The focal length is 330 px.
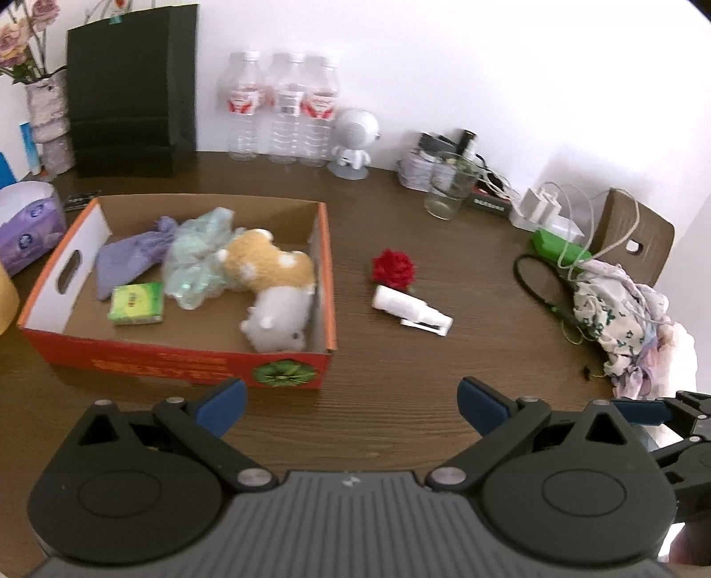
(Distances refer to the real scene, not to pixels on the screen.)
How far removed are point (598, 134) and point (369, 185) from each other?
61.3 cm

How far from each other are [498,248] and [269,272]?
1.401 ft

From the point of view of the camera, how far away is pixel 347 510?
50 millimetres

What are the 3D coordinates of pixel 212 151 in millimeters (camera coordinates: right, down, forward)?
(-299, -314, 612)

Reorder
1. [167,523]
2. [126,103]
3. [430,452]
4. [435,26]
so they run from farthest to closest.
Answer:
1. [435,26]
2. [126,103]
3. [430,452]
4. [167,523]

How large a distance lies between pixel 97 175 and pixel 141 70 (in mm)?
252

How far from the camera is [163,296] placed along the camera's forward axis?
1.143ft

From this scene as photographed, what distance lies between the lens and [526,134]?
61.2cm

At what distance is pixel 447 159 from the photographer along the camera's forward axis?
1.831 ft

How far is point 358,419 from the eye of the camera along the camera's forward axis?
309 millimetres

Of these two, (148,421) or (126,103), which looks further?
(126,103)

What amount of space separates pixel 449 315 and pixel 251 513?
0.404m

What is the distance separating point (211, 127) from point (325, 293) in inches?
20.17

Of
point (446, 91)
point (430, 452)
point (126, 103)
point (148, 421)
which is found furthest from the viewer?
point (446, 91)

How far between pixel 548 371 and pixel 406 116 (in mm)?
531

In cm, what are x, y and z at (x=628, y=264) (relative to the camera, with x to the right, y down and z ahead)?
(73.5, -9.3, 66.1)

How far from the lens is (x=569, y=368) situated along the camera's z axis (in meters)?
0.405

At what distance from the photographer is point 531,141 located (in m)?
0.622

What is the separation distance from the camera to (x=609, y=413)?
68 millimetres

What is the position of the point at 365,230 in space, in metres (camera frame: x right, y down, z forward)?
(0.018, -0.107, 0.512)

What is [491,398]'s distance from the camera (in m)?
0.103

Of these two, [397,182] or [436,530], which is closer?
[436,530]

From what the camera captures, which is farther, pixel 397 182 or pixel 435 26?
pixel 397 182
